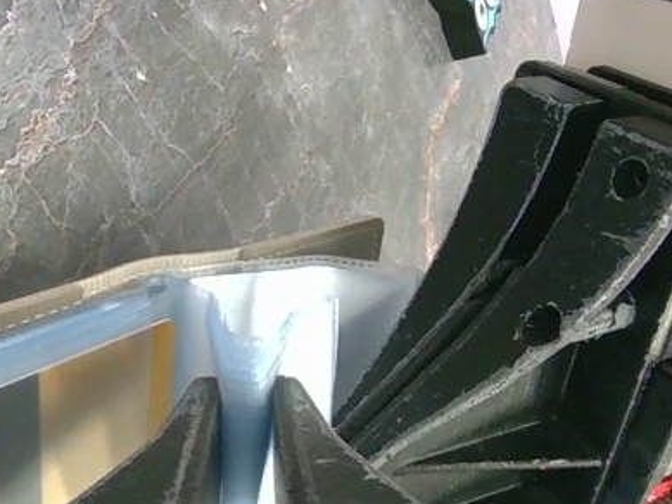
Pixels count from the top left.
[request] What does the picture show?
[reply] A robot gripper's dark fingers are at a clear plastic sleeve with stitched edging, next to a scuffed black bracket-like part, above a grey, veined stone-look surface.
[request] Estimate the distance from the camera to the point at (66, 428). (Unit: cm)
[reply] ~13.1 cm
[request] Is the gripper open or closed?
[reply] Nearly closed, pinching the plastic
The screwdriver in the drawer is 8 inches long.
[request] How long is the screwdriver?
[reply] 8 inches
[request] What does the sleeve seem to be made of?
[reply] It seems to be made of clear, flexible plastic.
